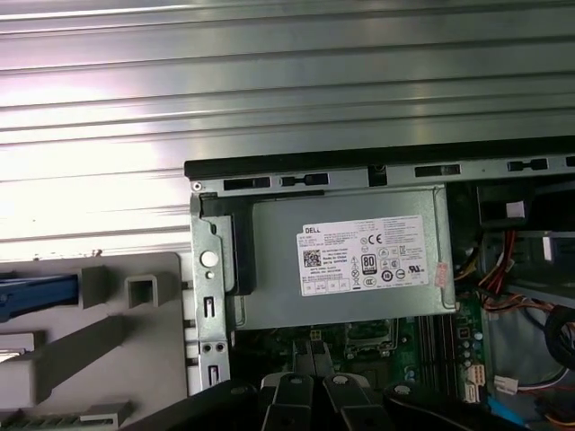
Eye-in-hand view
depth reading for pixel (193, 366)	36.7 cm.
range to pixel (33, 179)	37.4 cm.
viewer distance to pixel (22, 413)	35.5 cm.
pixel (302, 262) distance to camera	21.4 cm.
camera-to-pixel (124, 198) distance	37.5 cm.
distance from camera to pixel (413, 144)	38.4 cm.
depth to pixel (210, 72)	38.2 cm.
